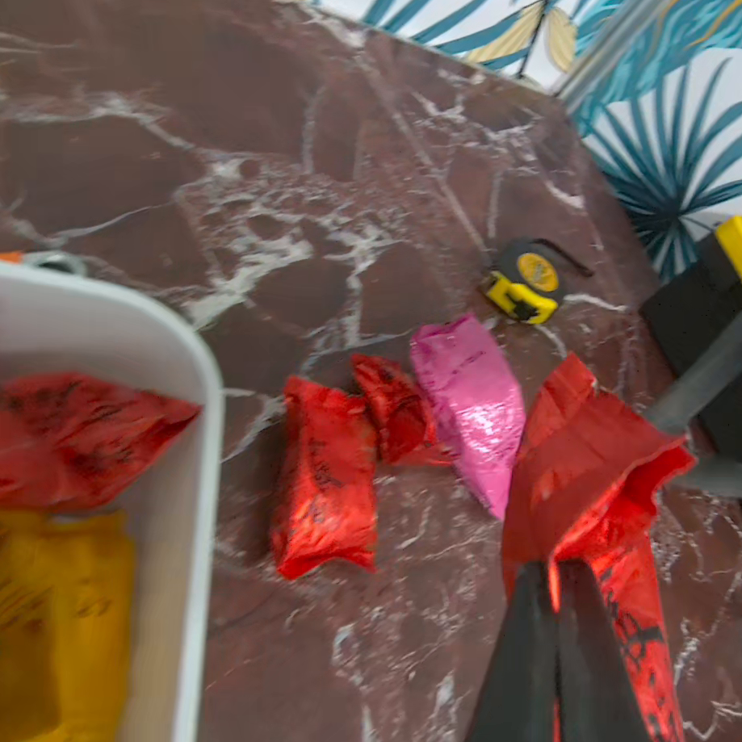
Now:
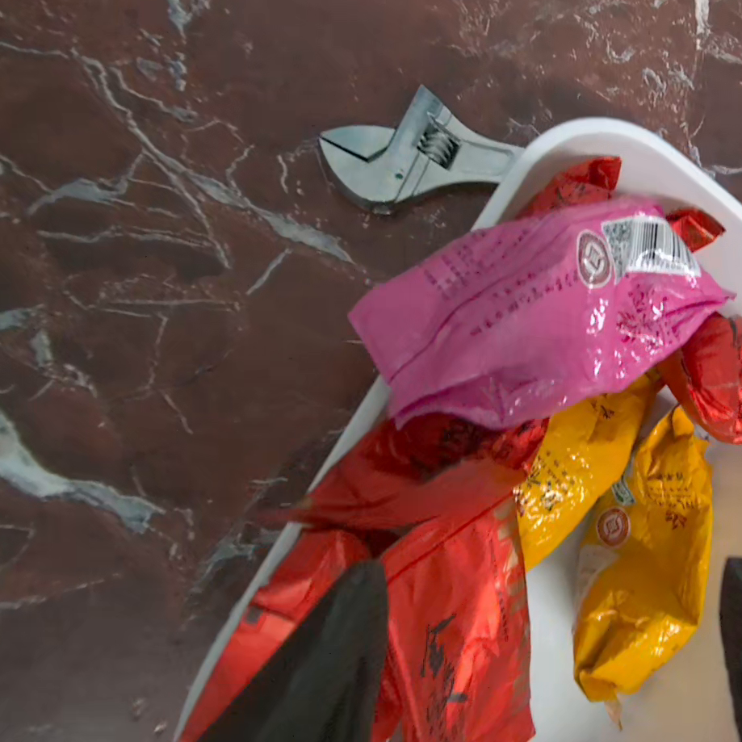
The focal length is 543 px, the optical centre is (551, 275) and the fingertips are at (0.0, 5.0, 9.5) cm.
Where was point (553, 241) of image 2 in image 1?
out of view
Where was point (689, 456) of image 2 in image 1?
[15, 552]
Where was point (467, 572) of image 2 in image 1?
out of view
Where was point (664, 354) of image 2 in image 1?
out of view
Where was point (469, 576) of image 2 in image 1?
out of view
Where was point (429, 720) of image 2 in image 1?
out of view
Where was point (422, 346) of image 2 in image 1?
out of view
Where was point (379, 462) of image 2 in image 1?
out of view
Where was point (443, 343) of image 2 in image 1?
out of view
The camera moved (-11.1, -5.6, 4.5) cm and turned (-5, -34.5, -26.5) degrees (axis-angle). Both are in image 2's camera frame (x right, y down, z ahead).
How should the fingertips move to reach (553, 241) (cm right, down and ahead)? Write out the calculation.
Match in image 1: out of view, so can't triangulate
Depth ~ 14.4 cm
Right of the camera = (x - centre x) * depth / focal length = (553 - 551) * 14.4 / 543 = 0.1 cm
Down from the camera = (y - centre y) * depth / focal length = (241 - 275) * 14.4 / 543 = -0.9 cm
Offset = (right, down, depth) - fingertips = (0.1, -0.9, 14.4) - (0.0, 5.0, 9.5) = (0.1, -5.9, 4.9) cm
Between the fingers? no
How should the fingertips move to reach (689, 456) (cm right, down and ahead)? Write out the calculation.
Match in image 1: (15, 552)
Lens distortion: small
Without the rotation = (15, 552) rotated by (5, 34.5, 26.5) degrees = (419, 302)
Disparity in x = 419 - 689 = -270 px
Pixels from centre = 419 - 551 = -132 px
Depth = (focal length * move right - pixels from centre * move ahead) / disparity = (543 * (-11.1) - (-132) * 4.5) / (-270) = (-6027.3 - (-594)) / (-270) = -5433.3 / (-270) = 20.1 cm
Right of the camera ~ 5.1 cm
Down from the camera ~ 6.3 cm
Offset = (right, down, depth) - fingertips = (5.1, 6.3, 20.1) - (0.0, 5.0, 9.5) = (5.1, 1.3, 10.6) cm
Between the fingers? no
